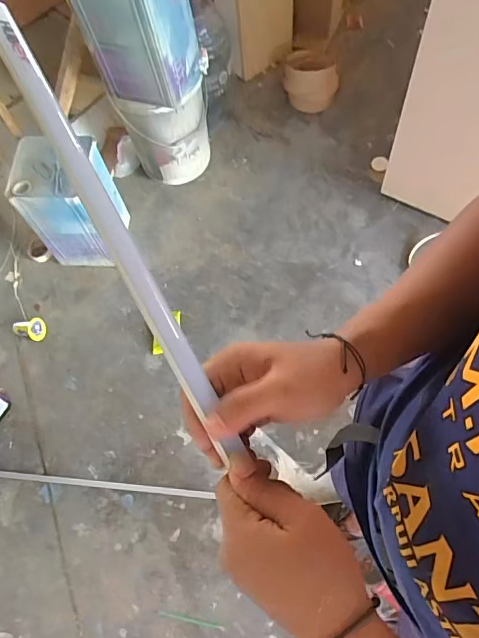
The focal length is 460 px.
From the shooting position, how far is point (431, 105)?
4.341ft

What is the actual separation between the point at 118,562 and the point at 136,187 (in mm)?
1297

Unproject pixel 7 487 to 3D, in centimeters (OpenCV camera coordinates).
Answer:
(-67.7, 49.5, 129.1)

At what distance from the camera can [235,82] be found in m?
1.959

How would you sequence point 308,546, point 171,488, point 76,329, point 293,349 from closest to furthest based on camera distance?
point 308,546 < point 293,349 < point 171,488 < point 76,329

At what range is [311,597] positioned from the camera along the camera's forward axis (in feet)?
0.775

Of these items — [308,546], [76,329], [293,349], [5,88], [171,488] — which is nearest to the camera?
[308,546]

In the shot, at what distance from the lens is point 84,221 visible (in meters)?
1.490

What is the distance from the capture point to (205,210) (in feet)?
5.527

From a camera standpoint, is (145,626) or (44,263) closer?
(145,626)

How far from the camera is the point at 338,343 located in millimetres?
317

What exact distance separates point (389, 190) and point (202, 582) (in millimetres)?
1348

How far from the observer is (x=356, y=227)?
5.267 ft

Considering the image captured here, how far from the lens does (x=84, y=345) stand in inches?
59.36

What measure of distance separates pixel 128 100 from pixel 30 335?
0.790m

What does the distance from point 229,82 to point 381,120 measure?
618 mm

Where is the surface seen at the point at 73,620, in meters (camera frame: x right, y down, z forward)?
(-0.443, 0.805, 1.132)

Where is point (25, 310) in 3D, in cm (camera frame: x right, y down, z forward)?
(-72.9, -2.2, 158.2)

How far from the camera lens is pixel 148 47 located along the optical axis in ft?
4.226

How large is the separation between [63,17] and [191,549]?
238.9 centimetres

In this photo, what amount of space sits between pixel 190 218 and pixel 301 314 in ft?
1.733

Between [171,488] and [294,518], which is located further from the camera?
[171,488]

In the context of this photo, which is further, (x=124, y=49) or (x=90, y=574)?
(x=124, y=49)
